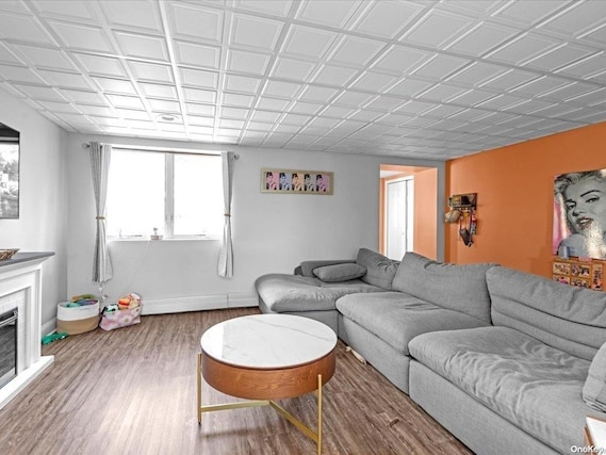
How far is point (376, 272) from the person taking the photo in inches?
166

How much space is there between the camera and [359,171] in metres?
5.23

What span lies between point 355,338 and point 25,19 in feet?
10.9

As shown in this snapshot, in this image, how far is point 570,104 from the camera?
9.98 feet

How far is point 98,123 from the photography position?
11.3 ft

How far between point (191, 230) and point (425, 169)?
14.2 ft

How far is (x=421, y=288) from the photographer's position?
3.30m

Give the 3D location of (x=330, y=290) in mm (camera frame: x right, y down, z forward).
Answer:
(317, 733, 3633)

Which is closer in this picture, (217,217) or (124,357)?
(124,357)

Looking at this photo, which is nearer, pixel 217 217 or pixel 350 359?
pixel 350 359

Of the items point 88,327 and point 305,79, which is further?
point 88,327

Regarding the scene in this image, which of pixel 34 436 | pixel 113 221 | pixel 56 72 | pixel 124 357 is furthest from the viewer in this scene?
pixel 113 221

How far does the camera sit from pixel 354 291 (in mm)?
3732

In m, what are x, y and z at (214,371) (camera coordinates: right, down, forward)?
(-0.49, 0.80, 1.70)

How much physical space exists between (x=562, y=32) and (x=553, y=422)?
2.09 m

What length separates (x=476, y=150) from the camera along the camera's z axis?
4977 millimetres

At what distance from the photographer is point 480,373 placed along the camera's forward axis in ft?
5.69

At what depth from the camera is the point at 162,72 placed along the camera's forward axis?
2279 mm

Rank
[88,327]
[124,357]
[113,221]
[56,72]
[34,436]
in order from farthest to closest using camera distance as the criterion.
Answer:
[113,221]
[88,327]
[124,357]
[56,72]
[34,436]

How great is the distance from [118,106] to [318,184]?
115 inches

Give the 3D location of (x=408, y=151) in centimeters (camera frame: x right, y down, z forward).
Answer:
(169, -122, 506)

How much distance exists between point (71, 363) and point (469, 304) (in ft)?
11.6

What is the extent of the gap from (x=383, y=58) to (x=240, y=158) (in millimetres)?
2819
